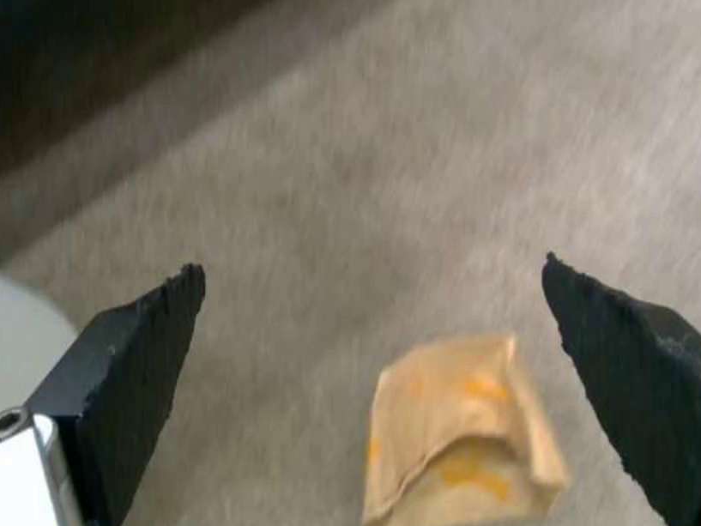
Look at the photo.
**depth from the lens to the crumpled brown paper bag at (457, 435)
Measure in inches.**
roughly 12.7 inches

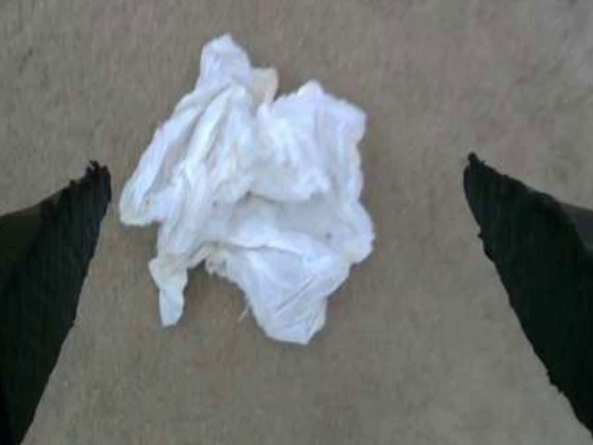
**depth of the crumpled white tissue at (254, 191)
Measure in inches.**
roughly 7.6 inches

